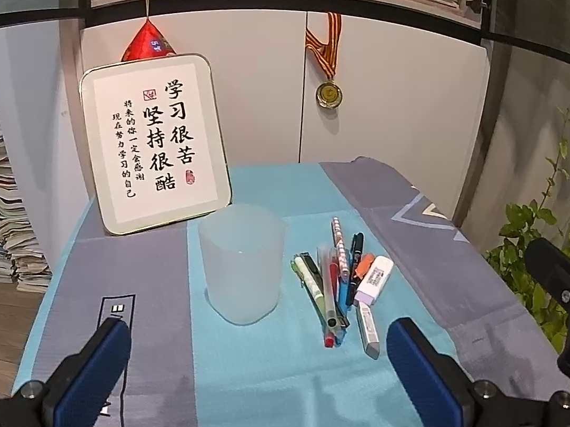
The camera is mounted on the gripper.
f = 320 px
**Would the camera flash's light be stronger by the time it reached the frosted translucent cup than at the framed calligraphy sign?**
yes

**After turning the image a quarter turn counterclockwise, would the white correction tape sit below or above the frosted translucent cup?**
above

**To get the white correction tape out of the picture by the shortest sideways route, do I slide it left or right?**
right

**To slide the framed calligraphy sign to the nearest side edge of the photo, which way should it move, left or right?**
left

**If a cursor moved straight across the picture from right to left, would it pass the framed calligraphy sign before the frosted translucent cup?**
no

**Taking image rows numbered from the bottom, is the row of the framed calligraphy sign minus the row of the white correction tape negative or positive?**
positive

